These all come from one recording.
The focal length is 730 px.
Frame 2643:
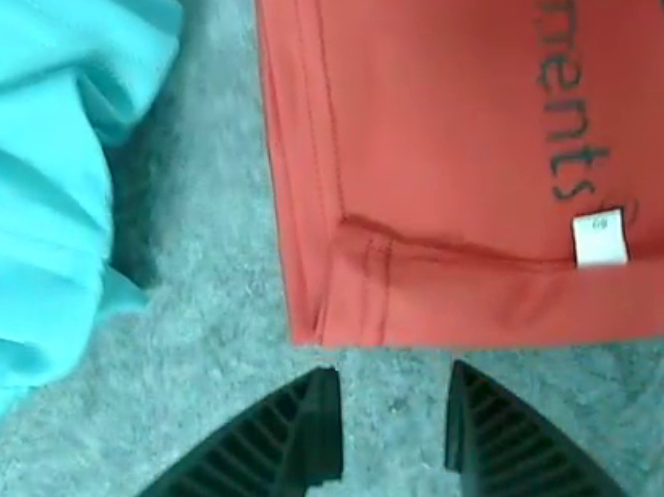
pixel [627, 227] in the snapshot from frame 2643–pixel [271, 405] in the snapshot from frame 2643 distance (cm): 14.6
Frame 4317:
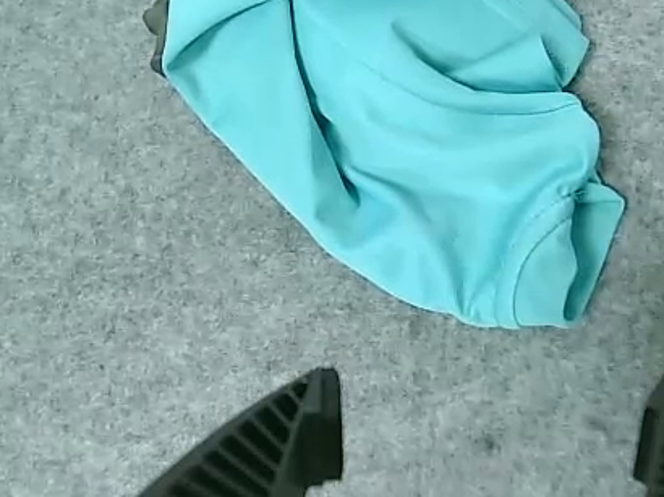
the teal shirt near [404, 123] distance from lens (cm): 27.3
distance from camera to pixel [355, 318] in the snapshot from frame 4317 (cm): 30.4
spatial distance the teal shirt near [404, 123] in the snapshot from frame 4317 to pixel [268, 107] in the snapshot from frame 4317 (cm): 5.6
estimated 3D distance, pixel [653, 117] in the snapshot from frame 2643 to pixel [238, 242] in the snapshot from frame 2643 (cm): 13.2
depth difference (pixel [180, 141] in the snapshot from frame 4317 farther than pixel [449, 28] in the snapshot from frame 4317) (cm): 7.9
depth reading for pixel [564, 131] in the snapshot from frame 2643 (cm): 21.5
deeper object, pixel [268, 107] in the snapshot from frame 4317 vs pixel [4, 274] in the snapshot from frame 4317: pixel [4, 274] in the snapshot from frame 4317
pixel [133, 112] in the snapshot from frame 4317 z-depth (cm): 36.8
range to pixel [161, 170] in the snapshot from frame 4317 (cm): 35.4
